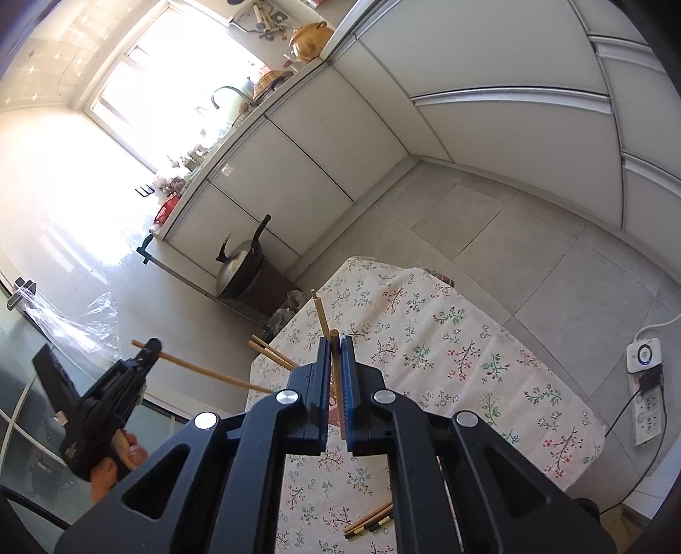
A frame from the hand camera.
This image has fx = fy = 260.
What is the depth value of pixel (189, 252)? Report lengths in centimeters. It's about 122.3 centimeters away.
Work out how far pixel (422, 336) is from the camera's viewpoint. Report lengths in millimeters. Roughly 403 millimeters.
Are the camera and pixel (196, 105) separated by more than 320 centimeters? No
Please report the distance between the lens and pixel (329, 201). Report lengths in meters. Depth: 1.296 meters.
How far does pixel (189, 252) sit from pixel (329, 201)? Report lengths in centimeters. About 78.3 centimeters, straight-line.
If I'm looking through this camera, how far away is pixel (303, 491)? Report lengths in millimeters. I'd estimate 359 millimeters.
